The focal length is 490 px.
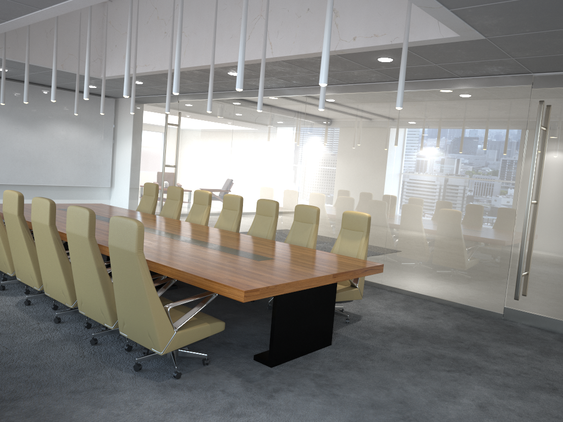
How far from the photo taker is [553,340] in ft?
20.6

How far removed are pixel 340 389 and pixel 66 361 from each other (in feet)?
8.20

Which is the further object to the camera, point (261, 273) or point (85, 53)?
point (85, 53)

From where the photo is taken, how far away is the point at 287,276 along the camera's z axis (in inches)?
184

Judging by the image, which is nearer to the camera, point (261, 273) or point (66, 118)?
point (261, 273)

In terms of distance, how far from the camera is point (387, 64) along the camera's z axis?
689 centimetres

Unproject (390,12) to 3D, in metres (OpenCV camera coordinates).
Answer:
(1.30, -2.36, 5.79)

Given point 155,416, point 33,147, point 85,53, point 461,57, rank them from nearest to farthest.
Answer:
point 155,416, point 461,57, point 85,53, point 33,147

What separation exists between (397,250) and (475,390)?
3738 mm

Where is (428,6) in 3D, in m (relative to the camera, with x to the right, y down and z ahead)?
(1.34, -1.86, 4.43)

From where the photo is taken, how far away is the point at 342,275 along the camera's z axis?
508 cm

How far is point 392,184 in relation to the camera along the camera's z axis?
8.21 m

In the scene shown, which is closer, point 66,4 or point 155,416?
point 155,416

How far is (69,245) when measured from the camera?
4730 millimetres

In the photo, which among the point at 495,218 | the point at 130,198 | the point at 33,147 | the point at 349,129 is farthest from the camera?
the point at 130,198

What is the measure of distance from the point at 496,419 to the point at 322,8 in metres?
5.17

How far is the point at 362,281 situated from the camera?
644cm

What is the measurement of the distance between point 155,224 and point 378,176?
12.5ft

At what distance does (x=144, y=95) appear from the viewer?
1281 cm

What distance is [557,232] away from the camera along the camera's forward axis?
6.63m

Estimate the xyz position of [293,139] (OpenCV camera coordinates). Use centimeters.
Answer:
(24, -140, 960)

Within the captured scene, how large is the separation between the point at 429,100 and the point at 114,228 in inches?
219

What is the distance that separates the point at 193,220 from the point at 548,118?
5.82m
